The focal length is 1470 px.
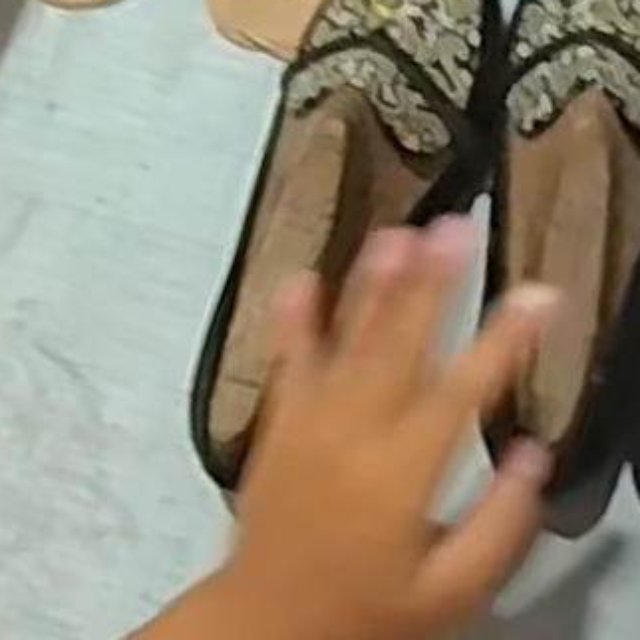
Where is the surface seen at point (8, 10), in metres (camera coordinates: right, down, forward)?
(-0.136, -0.135, 0.658)

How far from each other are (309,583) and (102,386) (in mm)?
193

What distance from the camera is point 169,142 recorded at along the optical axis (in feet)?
2.096

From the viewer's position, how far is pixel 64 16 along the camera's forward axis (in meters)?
0.656

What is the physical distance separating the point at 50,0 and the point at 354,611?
337 millimetres

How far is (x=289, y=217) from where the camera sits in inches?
21.12

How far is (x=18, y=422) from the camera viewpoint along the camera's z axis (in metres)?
0.609

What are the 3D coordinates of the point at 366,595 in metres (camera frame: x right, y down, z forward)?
(0.014, 0.083, 0.446)

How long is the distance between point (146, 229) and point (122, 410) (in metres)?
0.078

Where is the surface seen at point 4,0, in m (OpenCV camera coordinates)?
(-0.137, -0.140, 0.659)

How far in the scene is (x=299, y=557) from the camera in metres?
0.446

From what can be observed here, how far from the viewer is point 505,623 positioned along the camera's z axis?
0.573m

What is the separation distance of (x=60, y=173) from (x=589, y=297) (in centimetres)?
24.2

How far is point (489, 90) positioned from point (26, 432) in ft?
0.764

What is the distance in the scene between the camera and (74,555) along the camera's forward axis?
587 mm

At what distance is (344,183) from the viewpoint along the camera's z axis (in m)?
0.540

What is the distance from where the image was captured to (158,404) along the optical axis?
604 mm
